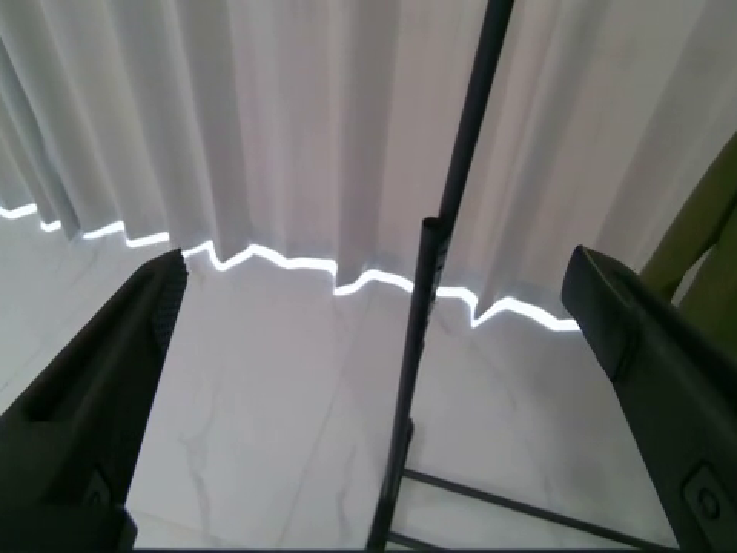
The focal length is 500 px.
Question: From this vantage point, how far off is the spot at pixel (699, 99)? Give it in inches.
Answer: Maybe 40 inches.

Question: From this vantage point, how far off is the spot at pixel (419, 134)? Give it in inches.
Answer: Maybe 48 inches.

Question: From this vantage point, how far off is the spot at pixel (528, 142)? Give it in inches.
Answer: Maybe 44 inches.

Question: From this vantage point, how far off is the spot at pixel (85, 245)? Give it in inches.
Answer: Maybe 63 inches.

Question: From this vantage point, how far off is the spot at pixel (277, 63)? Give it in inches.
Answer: Maybe 45 inches.

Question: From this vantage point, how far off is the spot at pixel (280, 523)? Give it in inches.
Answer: Maybe 40 inches.

